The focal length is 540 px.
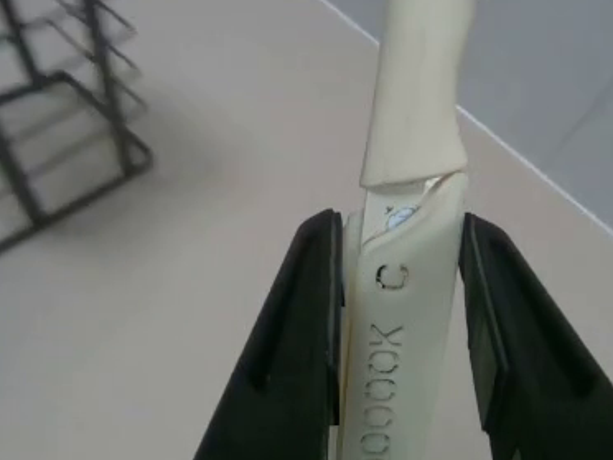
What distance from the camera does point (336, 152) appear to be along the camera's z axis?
1.675 feet

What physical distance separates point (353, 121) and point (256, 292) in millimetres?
221

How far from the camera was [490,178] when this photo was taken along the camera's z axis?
52.5 centimetres

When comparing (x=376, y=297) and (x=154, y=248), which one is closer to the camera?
(x=376, y=297)

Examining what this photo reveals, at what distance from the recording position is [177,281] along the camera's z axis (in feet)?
1.314

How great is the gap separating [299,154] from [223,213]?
99 mm

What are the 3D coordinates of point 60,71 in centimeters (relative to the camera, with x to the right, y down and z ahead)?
(-20.5, -13.3, 48.0)

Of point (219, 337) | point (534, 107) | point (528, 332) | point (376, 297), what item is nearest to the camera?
point (528, 332)

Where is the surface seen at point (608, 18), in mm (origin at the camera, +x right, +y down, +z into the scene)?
(236, -165, 404)

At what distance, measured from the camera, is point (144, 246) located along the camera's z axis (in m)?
0.410

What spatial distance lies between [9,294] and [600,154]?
1.589 feet

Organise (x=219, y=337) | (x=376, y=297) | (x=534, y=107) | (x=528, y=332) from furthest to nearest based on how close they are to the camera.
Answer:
(x=534, y=107) > (x=219, y=337) > (x=376, y=297) > (x=528, y=332)

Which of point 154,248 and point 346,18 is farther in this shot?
point 346,18

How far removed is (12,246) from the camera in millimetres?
385

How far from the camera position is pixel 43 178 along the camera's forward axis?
16.45 inches

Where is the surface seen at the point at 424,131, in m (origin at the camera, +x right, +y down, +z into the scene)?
(0.024, -0.020, 0.109)

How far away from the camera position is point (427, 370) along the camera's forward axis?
0.396 ft

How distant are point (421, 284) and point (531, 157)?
18.33 inches

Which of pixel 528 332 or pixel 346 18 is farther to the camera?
pixel 346 18

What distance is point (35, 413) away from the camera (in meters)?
0.332

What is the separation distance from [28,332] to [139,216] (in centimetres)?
11.1

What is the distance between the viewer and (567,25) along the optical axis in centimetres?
43.0

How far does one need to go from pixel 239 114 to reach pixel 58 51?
0.161m
